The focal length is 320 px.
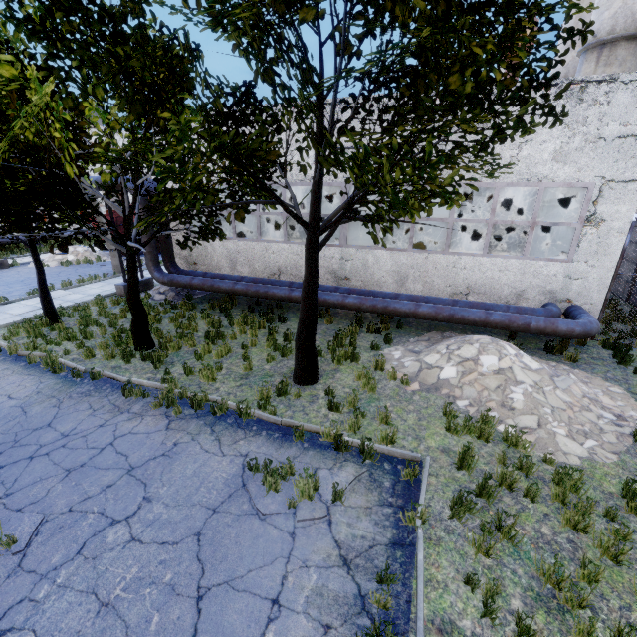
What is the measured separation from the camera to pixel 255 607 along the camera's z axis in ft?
12.9

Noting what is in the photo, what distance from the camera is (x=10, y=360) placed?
9547mm

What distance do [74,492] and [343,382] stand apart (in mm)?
5947

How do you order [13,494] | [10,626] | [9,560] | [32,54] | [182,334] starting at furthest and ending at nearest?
[182,334] → [32,54] → [13,494] → [9,560] → [10,626]

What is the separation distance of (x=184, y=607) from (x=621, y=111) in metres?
14.9

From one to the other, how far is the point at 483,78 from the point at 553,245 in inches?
572

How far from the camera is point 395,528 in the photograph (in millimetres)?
4895

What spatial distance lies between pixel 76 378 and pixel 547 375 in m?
12.5

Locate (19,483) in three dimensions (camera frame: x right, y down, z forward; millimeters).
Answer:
(-5224, 2877, 5562)

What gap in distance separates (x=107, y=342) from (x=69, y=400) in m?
2.83

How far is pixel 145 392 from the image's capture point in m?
8.12

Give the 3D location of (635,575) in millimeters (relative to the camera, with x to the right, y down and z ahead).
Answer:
(4292, 3484, 4312)

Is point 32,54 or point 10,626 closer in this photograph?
point 10,626

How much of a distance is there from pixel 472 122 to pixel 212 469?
8.17m

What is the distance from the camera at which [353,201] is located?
6547 mm

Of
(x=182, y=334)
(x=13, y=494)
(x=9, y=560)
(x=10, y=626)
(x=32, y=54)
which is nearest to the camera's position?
(x=10, y=626)

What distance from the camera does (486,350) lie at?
8453mm

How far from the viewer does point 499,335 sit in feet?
38.3

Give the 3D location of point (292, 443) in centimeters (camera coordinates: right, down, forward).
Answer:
(-54, 256, 653)

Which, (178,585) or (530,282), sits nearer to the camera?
(178,585)

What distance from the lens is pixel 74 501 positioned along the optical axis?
17.2 feet

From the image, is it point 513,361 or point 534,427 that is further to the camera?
point 513,361

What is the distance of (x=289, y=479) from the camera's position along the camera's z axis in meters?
5.71
